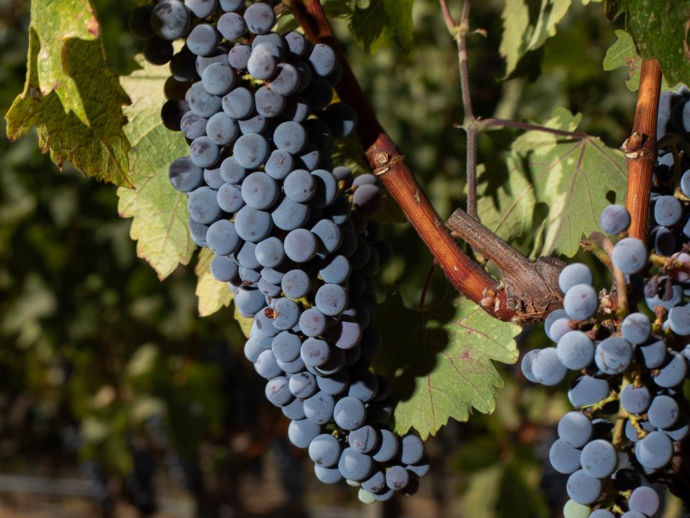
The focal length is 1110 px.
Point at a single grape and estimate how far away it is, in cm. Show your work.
Location: (588, 391)
Endpoints: (568, 396), (608, 385)
Apparent span = sqrt((608 - 568)^2 + (396 - 385)^2) = 41 px
Real span: about 1.3 cm
Distance from the camera = focal length * real span / apparent span = 1110 * 1.3 / 41 = 35.2 cm
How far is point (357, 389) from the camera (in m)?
0.402
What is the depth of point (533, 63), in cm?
52.0
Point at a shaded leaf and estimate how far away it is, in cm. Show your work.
Location: (152, 176)
Endpoints: (140, 58), (165, 275)
Apparent span = sqrt((165 - 140)^2 + (275 - 58)^2) = 218 px
Real span: about 9.0 cm
Distance from the camera = focal length * real span / apparent span = 1110 * 9.0 / 218 = 45.8 cm
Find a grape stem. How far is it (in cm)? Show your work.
Location: (642, 149)
Endpoints: (635, 237), (651, 59)
Apparent span = sqrt((651 - 635)^2 + (237 - 59)^2) = 179 px
Real span: about 5.9 cm
Distance from the camera = focal length * real span / apparent span = 1110 * 5.9 / 179 = 36.6 cm
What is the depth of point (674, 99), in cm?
39.5
